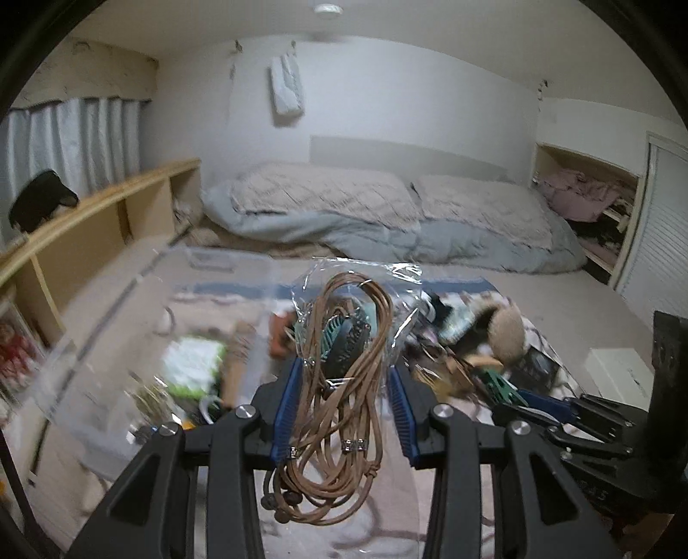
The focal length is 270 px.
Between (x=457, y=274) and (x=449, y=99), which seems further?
(x=449, y=99)

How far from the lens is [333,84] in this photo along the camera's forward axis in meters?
0.952

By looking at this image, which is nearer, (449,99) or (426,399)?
(426,399)

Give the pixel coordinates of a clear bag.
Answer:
(404, 293)

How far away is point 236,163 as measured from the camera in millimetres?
1108

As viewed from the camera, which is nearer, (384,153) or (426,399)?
(426,399)

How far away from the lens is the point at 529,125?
1.078 meters

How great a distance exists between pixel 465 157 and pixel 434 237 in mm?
709

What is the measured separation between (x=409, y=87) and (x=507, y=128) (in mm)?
661

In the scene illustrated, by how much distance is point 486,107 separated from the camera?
1036 millimetres

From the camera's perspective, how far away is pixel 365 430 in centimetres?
10.3

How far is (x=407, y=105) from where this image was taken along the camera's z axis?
40.89 inches

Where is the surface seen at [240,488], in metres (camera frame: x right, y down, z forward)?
(-0.024, 0.046, 0.047)

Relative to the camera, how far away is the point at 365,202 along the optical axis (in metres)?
0.890

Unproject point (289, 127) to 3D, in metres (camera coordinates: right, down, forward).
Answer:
(-0.247, -0.791, 1.052)

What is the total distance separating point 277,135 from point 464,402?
126.8 cm

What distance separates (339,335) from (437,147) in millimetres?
1409

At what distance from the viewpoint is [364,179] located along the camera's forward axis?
0.947 metres
